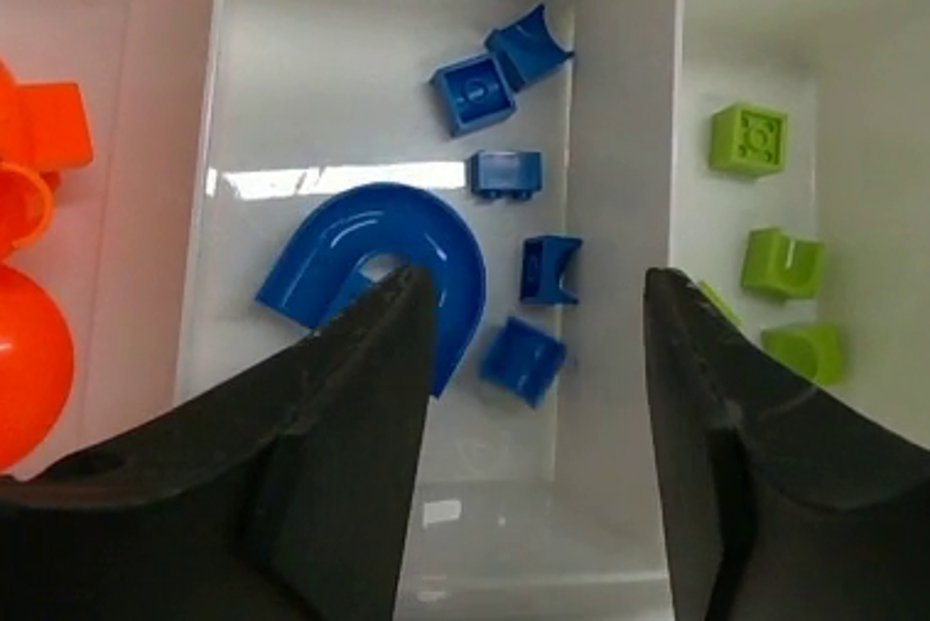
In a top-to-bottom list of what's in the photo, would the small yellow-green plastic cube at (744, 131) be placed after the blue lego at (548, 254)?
no

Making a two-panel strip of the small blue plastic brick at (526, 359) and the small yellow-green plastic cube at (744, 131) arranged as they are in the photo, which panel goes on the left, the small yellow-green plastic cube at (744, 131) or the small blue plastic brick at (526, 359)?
the small blue plastic brick

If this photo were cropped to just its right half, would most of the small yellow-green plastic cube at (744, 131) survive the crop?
yes

